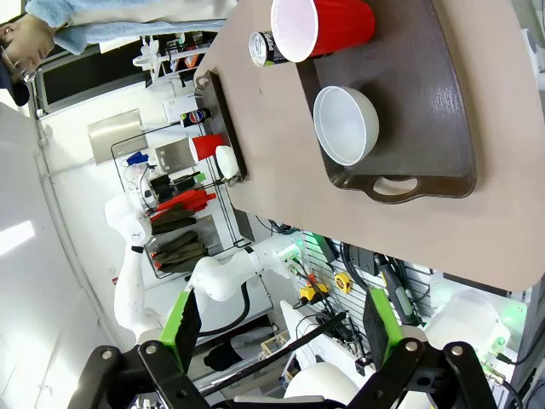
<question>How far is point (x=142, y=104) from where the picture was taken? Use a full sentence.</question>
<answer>Measured from the camera, point (x=142, y=104) is 375.4 centimeters away.</answer>
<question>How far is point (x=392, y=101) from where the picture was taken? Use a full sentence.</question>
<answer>Measured from the camera, point (x=392, y=101) is 36.9 centimeters away.</answer>
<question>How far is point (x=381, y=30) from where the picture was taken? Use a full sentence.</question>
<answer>Measured from the camera, point (x=381, y=30) is 33.0 centimeters away.</answer>
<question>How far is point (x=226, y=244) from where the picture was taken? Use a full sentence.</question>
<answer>Measured from the camera, point (x=226, y=244) is 442.2 centimeters away.</answer>
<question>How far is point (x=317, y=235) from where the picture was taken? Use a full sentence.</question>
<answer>Measured from the camera, point (x=317, y=235) is 99.3 centimeters away.</answer>
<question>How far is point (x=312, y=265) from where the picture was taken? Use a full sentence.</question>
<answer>Measured from the camera, point (x=312, y=265) is 114.0 centimeters away.</answer>
